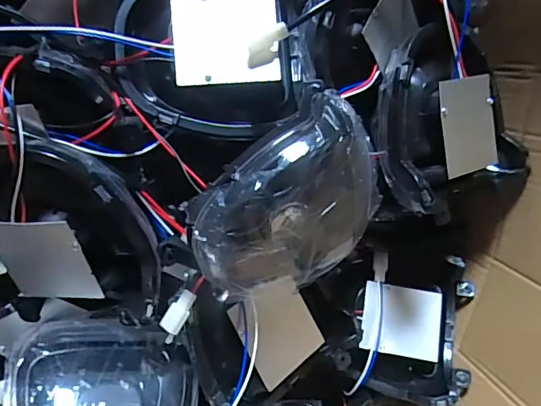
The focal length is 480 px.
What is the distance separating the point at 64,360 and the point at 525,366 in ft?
1.196

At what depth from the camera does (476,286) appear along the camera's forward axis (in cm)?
44.2

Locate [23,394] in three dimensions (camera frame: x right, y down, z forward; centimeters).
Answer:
(-16.1, 12.5, 31.9)

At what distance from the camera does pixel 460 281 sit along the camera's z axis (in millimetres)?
448

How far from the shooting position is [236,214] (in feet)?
0.916

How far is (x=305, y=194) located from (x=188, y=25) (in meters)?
0.145

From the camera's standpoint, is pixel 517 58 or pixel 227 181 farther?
pixel 517 58

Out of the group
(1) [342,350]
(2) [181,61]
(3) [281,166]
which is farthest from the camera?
(1) [342,350]

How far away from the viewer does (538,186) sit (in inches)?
15.02

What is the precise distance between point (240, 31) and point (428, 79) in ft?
0.465

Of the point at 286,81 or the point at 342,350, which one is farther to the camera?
the point at 342,350

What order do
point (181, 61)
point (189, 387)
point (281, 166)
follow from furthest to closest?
1. point (189, 387)
2. point (181, 61)
3. point (281, 166)

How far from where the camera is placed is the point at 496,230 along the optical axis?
16.74 inches

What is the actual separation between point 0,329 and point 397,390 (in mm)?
333

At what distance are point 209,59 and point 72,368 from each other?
0.229m

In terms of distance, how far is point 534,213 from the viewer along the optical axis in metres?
0.385

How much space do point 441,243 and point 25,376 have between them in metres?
0.370

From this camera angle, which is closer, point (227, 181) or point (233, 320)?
point (227, 181)

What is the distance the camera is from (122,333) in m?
0.361

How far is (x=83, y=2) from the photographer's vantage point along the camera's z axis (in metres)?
0.364

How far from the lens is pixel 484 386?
40.5 centimetres

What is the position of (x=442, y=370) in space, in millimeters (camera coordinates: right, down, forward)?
(156, 152, 429)

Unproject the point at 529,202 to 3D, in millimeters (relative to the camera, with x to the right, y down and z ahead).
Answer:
(215, 0, 390)
